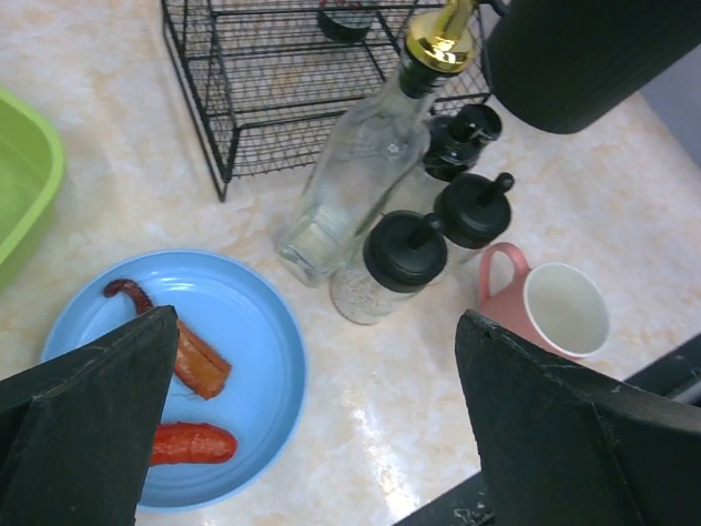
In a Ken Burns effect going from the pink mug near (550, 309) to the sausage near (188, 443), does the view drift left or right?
Left.
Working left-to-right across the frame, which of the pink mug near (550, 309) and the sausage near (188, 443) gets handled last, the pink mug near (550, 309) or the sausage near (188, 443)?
The pink mug.
